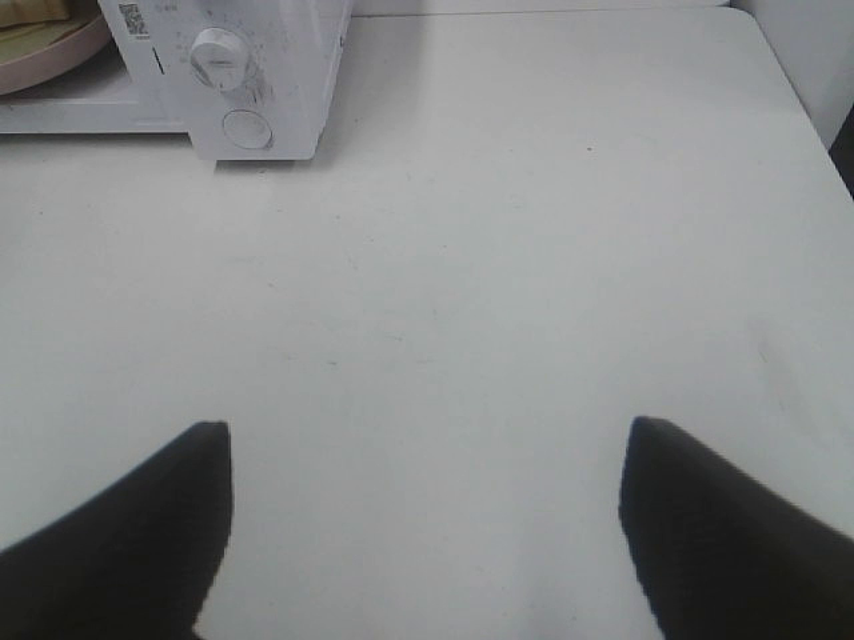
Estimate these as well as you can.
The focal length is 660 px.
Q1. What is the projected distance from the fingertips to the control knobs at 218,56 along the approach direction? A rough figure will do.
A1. roughly 37 cm

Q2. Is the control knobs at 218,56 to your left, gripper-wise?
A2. yes

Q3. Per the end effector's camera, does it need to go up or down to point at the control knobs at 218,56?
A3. up

